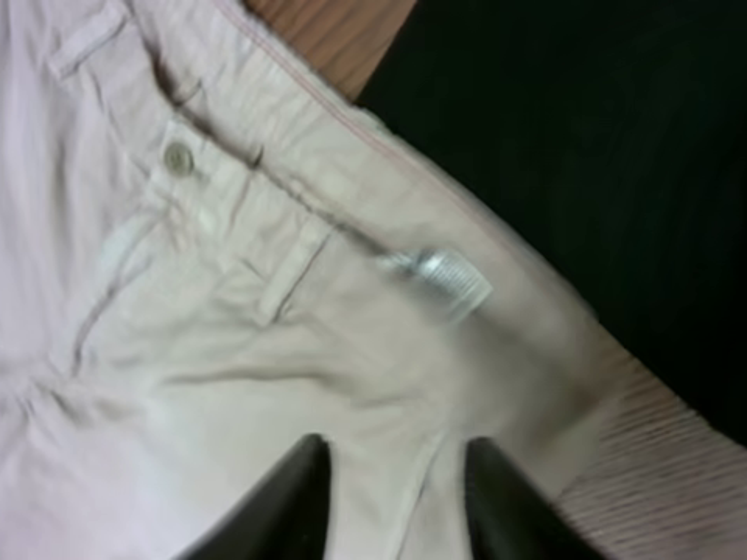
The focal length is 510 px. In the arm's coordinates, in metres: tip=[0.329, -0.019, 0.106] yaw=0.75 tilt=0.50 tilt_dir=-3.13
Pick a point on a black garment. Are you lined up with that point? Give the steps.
Black garment: pixel (668, 129)
Where the gripper would land: (506, 339)
Gap right in the image ≈ 0.053 m
Gap up in the image ≈ 0.075 m
Image right, in the arm's axes = (cos(yaw), sin(yaw)) = (cos(0.75), sin(0.75)) = (0.732, 0.682)
Image up, in the arm's axes = (-sin(yaw), cos(yaw)) = (-0.682, 0.732)
Move = gap right × image right + gap up × image up = 0.053 × (0.732, 0.682) + 0.075 × (-0.682, 0.732) = (-0.012, 0.091) m
Target = tip + move = (0.329, -0.019) + (-0.012, 0.091) = (0.317, 0.072) m
Length of the move = √((-0.012)² + 0.091²) = 0.092 m
Lined up (within 0.02 m)? 0.092 ≥ 0.02, so no
